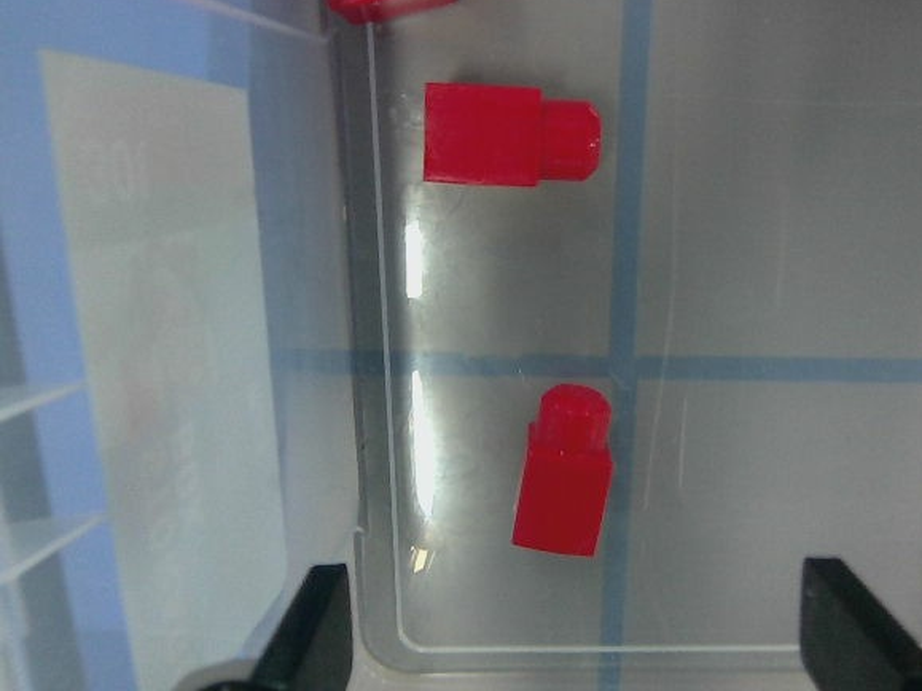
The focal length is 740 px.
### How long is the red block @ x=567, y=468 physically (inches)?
2.3 inches.

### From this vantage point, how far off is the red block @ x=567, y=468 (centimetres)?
25.7 centimetres.

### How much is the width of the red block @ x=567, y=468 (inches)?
1.2 inches.

